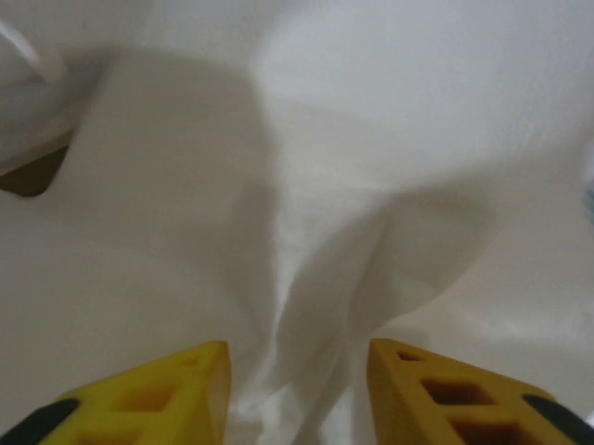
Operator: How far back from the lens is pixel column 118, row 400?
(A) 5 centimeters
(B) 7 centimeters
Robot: (B) 7 centimeters
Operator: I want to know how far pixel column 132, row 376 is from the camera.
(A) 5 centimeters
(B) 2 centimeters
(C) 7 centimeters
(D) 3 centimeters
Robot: (C) 7 centimeters
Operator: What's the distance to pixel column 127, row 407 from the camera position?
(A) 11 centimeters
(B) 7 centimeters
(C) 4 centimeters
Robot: (B) 7 centimeters
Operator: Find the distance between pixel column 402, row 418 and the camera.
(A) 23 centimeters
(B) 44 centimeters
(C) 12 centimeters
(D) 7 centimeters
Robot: (D) 7 centimeters
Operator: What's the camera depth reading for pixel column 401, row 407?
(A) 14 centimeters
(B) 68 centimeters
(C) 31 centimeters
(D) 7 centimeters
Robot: (D) 7 centimeters
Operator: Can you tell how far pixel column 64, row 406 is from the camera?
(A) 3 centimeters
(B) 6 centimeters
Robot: (B) 6 centimeters
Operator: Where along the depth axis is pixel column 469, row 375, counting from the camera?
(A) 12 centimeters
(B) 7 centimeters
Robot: (B) 7 centimeters
